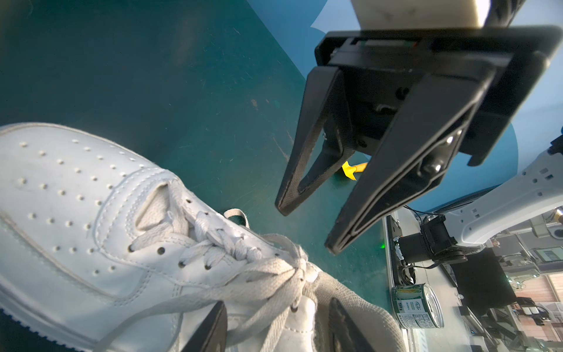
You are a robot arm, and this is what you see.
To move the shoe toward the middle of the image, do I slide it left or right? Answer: Right
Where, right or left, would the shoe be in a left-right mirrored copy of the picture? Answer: Right
